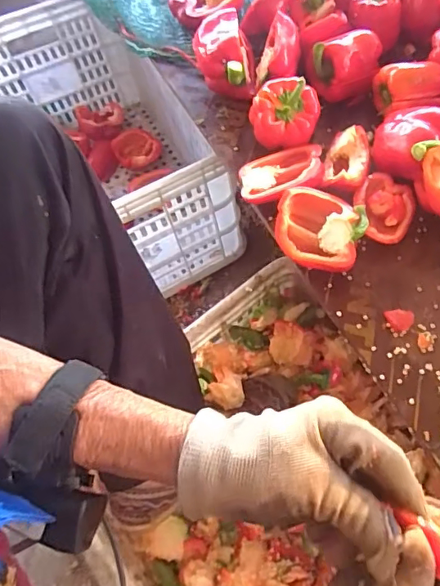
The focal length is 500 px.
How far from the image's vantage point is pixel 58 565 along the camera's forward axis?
78.0 cm

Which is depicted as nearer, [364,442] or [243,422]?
[364,442]

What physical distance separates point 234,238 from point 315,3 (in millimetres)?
414

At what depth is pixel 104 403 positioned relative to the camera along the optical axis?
1.064 ft

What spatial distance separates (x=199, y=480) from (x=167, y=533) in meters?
0.313

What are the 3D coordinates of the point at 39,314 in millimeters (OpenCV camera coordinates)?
(-137, 10, 430)

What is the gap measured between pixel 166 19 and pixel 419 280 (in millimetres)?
516

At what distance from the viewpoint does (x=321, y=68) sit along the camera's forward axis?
0.565 metres

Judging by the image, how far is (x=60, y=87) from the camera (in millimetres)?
1023

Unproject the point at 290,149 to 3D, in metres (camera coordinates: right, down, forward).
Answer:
(0.087, -0.174, 0.559)

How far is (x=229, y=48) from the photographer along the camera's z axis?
0.556 m

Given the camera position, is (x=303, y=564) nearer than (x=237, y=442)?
No

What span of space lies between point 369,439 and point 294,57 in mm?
470

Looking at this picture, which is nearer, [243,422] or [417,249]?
[243,422]

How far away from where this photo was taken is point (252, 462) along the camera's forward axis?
0.294 m

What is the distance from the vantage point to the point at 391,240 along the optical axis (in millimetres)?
497

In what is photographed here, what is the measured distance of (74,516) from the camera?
33.4cm

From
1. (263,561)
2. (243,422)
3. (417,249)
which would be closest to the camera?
(243,422)

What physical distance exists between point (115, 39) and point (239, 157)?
598mm

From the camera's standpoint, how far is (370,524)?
0.920 ft

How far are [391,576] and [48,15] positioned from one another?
987 millimetres

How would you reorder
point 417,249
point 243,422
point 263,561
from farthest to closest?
point 263,561
point 417,249
point 243,422

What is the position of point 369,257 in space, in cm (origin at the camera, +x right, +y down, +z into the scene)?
(16.6, -4.2, 52.0)
